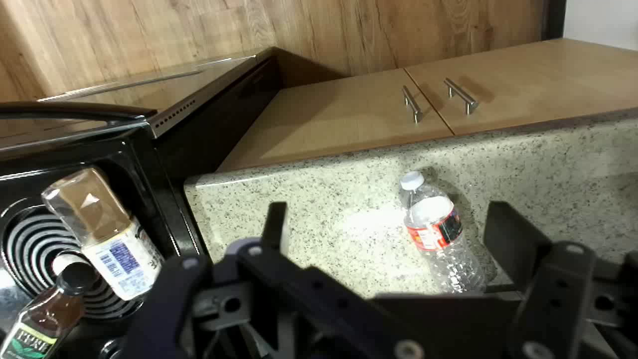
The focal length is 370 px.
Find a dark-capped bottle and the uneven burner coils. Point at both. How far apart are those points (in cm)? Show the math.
Dark-capped bottle: pixel (50, 316), depth ≈ 48.3 cm
Uneven burner coils: pixel (27, 244), depth ≈ 50.7 cm
Offset across the image ≈ 10.3 cm
Depth offset = 50.7 − 48.3 = 2.4 cm
Straight-line distance = √(offset across the image² + depth offset²) = √(10.3² + 2.4²) = 10.6 cm
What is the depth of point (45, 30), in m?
1.297
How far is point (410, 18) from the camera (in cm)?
117.8
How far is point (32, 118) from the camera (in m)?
0.521
